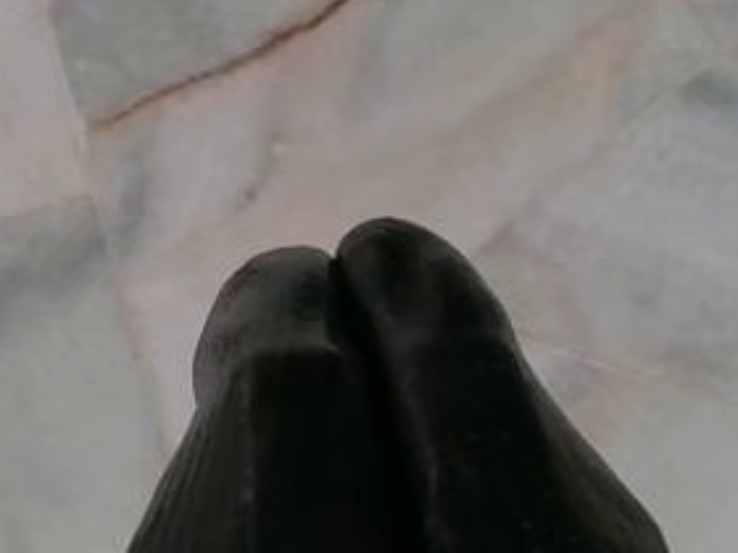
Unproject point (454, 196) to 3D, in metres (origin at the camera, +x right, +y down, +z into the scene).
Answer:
(0.053, -0.050, 0.684)

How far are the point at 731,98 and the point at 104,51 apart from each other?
402mm

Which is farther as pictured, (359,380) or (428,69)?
(428,69)

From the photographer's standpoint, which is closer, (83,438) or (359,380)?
(359,380)

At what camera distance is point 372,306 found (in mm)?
80

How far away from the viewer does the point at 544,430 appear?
6.8 cm

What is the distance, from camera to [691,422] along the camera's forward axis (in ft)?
2.19

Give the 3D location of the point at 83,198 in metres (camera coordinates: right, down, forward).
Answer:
(-0.182, -0.050, 0.676)

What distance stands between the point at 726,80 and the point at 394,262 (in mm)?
671

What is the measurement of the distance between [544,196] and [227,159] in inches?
7.89

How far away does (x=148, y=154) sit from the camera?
0.68 meters

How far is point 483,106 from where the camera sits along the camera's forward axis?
27.36 inches

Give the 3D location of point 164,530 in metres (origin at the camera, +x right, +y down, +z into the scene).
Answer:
(-0.013, 0.016, 0.067)

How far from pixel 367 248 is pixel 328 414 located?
0.081 feet

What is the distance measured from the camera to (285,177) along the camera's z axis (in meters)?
0.68

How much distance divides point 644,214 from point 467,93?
0.440 ft

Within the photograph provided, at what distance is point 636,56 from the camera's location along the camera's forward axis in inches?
27.77

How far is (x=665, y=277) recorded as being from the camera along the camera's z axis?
0.68 metres

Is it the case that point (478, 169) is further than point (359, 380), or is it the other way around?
point (478, 169)

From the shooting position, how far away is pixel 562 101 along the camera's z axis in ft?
2.29

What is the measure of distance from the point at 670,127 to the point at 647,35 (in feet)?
0.20
